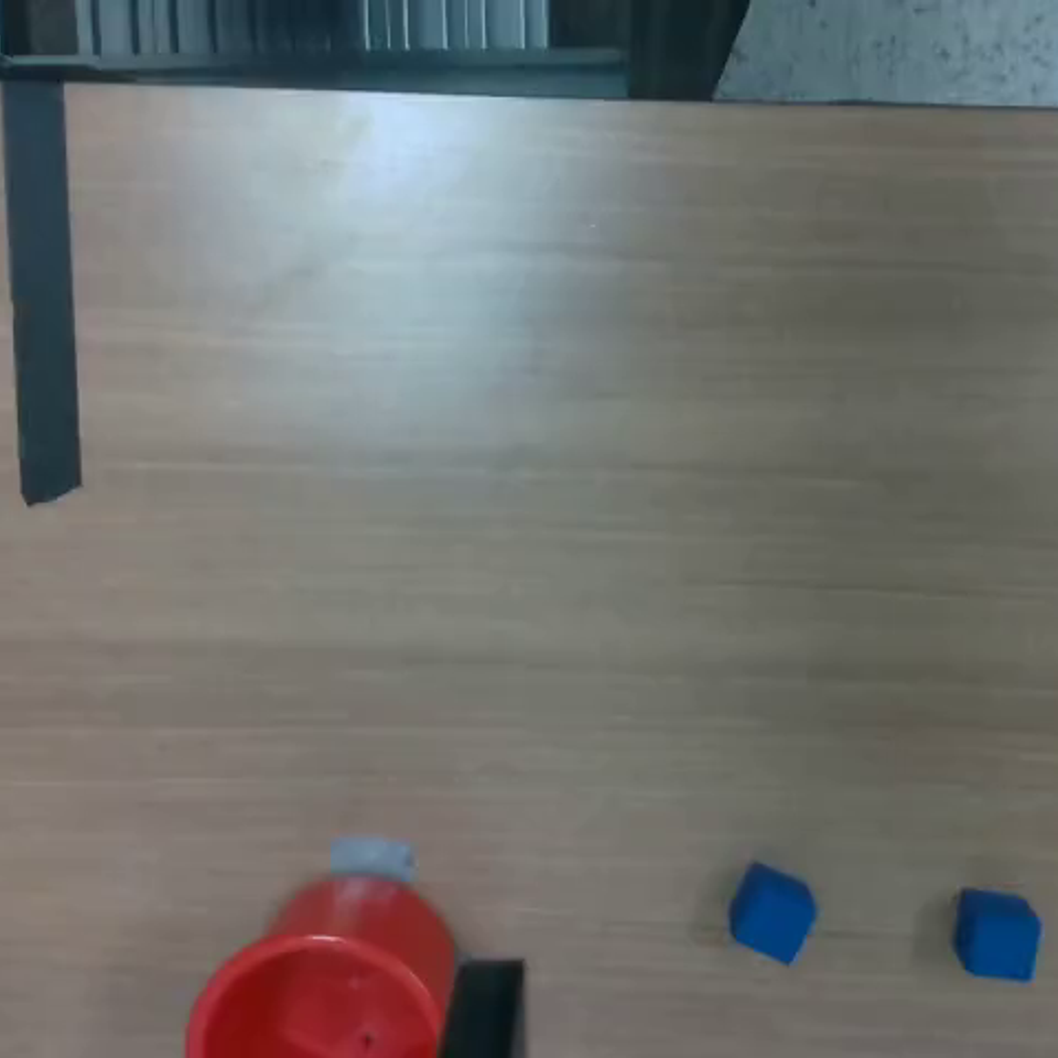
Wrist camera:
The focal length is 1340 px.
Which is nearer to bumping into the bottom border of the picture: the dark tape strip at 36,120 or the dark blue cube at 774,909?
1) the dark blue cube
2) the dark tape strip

1

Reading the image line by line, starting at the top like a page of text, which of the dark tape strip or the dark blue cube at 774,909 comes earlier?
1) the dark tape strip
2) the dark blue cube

1

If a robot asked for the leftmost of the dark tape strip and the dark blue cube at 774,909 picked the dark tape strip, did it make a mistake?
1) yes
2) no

2

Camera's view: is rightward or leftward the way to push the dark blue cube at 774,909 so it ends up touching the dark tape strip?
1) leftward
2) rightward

1

